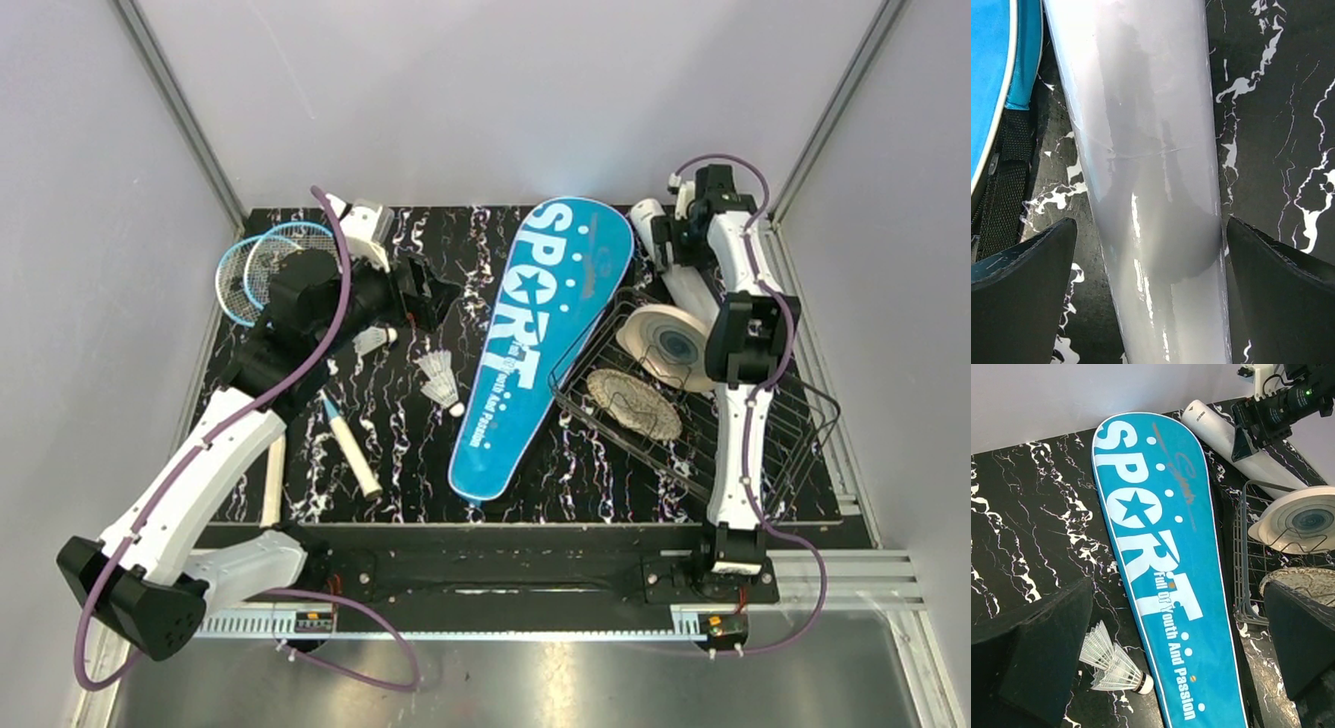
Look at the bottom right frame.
The cover at x=1157, y=553 lies roughly 37.2 centimeters from the fingertips.
